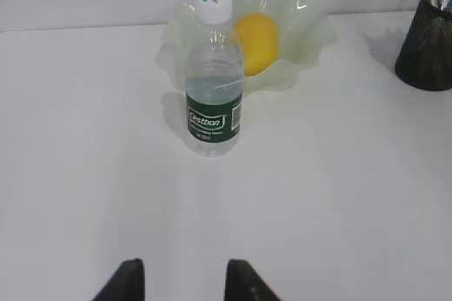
The horizontal offset in the image from the tool tip to the bottle seen at (215, 68) is 0.034 metres to the right.
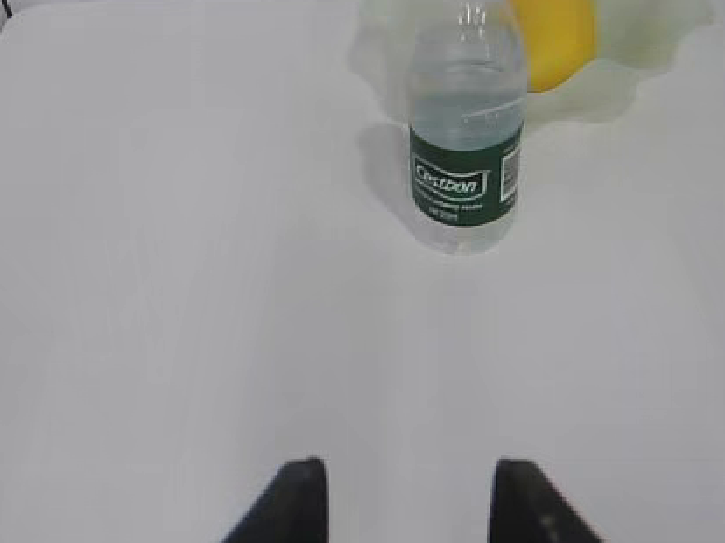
The horizontal offset in the image from the tool tip to the bottle seen at (466, 83) is 0.033 metres to the right.
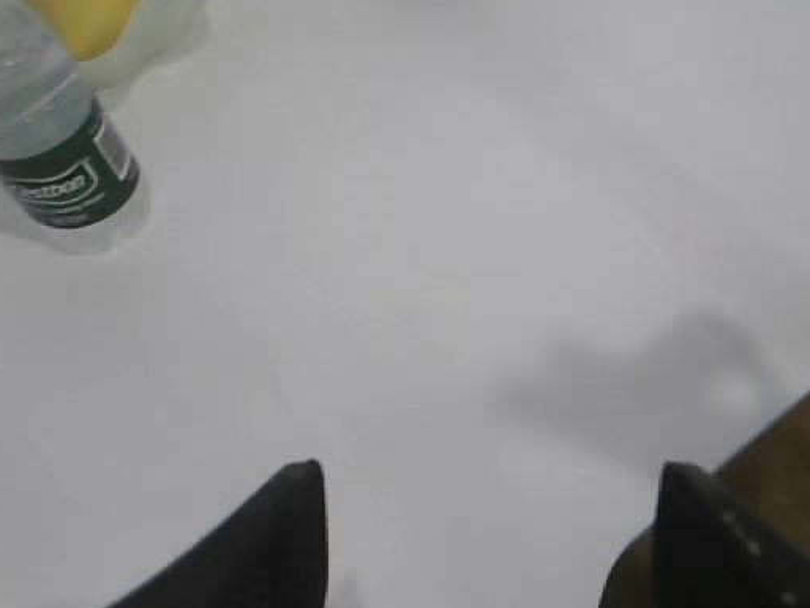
The horizontal offset in the image from the tool tip to the bottle seen at (40, 130) is 0.191 metres to the left.
